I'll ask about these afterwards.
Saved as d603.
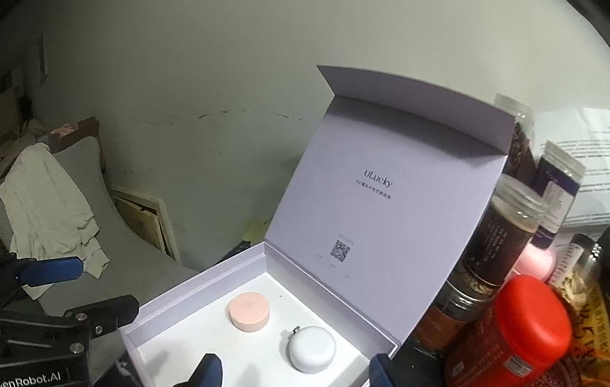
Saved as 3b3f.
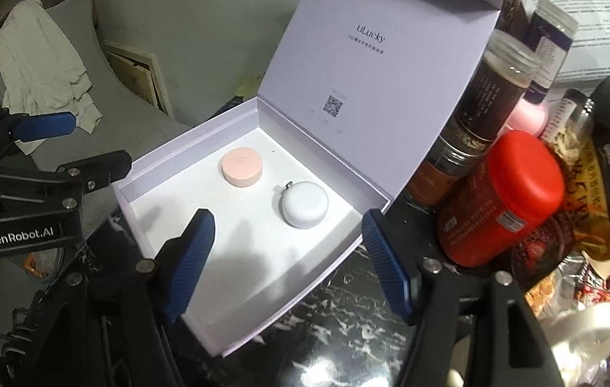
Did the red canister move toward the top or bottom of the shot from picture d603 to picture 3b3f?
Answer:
top
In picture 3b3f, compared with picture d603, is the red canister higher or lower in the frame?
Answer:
higher
